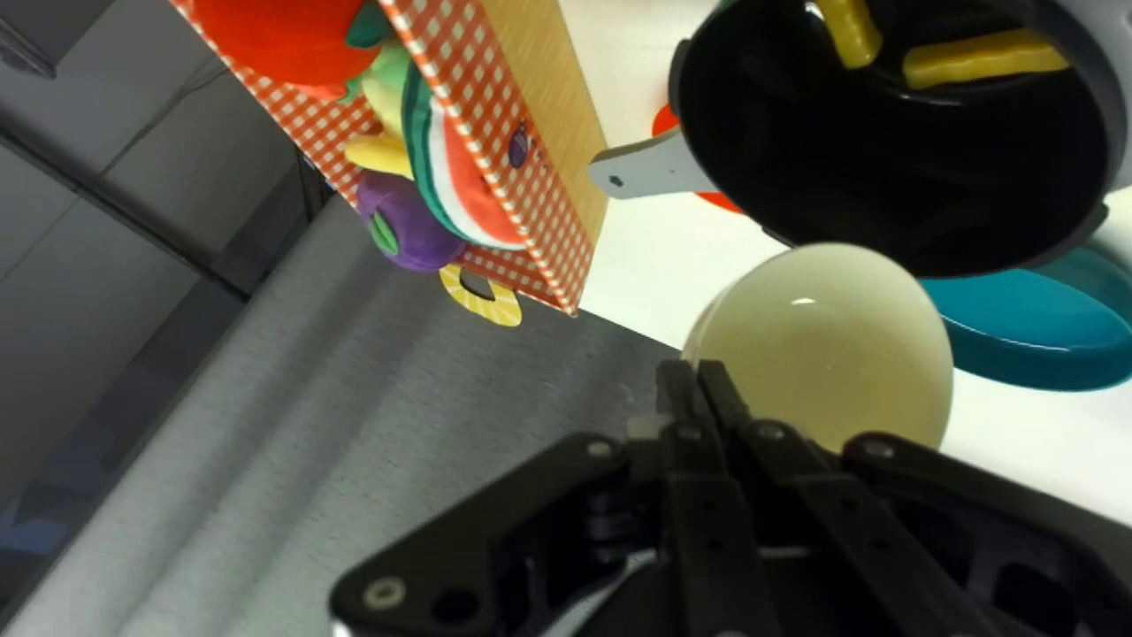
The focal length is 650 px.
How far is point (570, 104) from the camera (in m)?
0.362
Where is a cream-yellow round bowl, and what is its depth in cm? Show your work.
Position in the image: (823, 333)
Opposite edges: (722, 292), (952, 395)
Size in pixels = sqrt((952 - 722)^2 + (395 - 292)^2) = 252 px
Actual size: about 7.0 cm
Depth = focal length * actual size / size in pixels = 650 * 7.0 / 252 = 18.1 cm
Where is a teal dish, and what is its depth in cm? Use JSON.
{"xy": [1039, 321], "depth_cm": 32.2}
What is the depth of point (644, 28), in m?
0.312
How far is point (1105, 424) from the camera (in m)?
0.377
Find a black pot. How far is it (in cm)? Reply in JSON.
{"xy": [949, 175], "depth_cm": 21.9}
